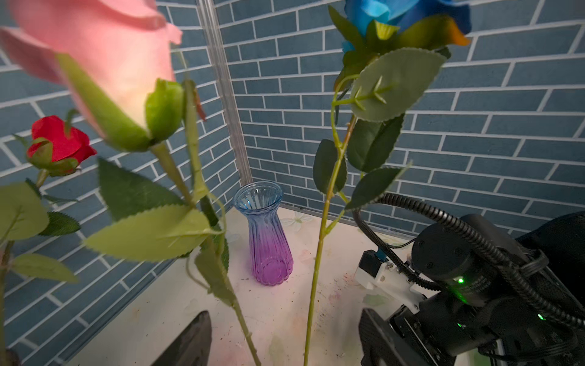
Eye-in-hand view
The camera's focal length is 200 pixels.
depth of the purple-blue vase @ column 269, row 241 (millimeters) = 437
camera depth of the spot at pixel column 111, row 69 (millimeters) = 77
the pink rose @ column 104, row 54 camera distance (millimeters) = 75
the spot at pixel column 418, row 331 depth (from camera) (millimeters) = 233
closest between the spot at pixel column 422, row 184 and the spot at pixel column 511, row 285 = spot at pixel column 511, row 285
the spot at pixel column 276, row 215 depth (from camera) (millimeters) = 428
